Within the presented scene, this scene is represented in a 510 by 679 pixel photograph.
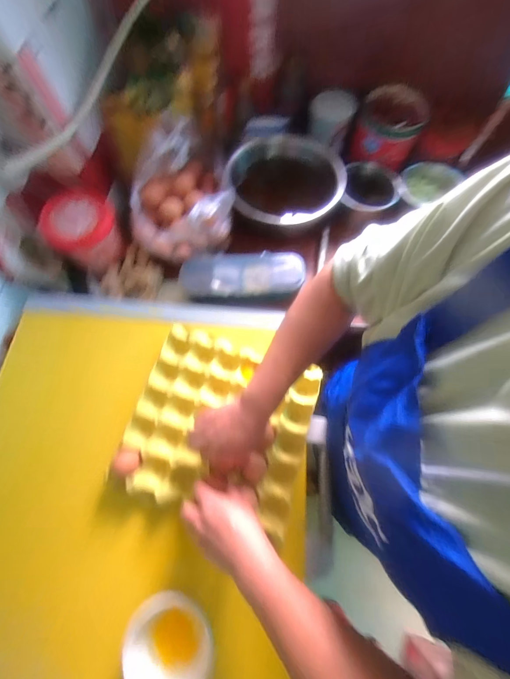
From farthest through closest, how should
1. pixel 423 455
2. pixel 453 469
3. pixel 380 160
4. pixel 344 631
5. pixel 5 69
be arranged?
pixel 380 160 > pixel 5 69 > pixel 344 631 > pixel 423 455 > pixel 453 469

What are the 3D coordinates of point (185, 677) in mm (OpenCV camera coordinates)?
(-89, 435, 353)

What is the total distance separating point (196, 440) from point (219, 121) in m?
0.76

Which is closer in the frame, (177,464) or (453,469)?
(453,469)

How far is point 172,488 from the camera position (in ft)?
1.41

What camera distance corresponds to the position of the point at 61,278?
2.024 feet

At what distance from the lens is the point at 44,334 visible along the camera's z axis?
1.755 feet

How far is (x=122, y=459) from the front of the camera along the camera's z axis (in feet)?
1.44

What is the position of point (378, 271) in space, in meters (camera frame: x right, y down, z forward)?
(0.128, -0.071, 0.284)

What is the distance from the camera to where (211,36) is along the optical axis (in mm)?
556

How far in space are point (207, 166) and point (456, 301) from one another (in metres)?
0.76

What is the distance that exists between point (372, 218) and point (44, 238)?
2.410 feet

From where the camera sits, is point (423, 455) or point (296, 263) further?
point (296, 263)

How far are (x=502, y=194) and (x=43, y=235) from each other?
2.426ft

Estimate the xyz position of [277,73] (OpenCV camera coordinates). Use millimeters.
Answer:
(53, -637, 658)

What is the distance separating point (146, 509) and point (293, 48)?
101.9 cm

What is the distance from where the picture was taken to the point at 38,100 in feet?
1.49

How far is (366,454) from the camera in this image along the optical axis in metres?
0.23

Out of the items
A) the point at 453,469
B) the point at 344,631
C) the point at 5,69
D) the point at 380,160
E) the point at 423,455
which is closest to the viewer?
the point at 453,469

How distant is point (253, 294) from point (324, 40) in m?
0.61

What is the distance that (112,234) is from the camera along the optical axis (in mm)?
619

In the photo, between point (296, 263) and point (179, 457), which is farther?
point (296, 263)

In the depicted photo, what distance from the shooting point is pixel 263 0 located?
0.55 meters
